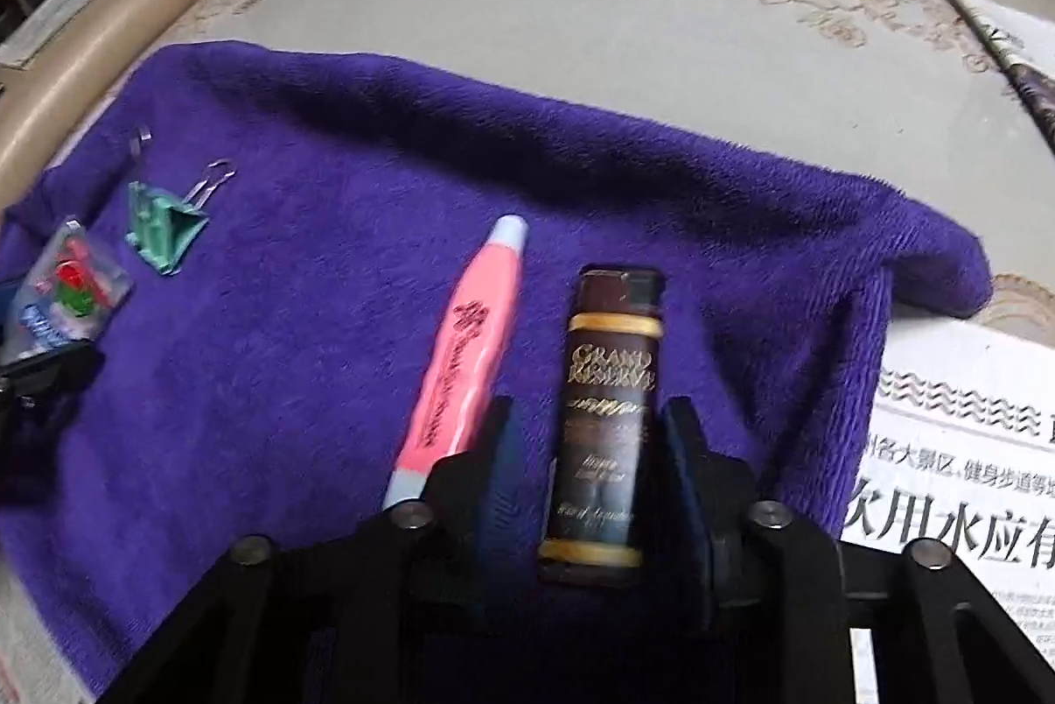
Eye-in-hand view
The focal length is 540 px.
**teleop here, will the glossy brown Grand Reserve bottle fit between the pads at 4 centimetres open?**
Yes

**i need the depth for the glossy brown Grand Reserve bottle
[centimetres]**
Relative to the camera, the glossy brown Grand Reserve bottle sits at a depth of 12.9 centimetres.

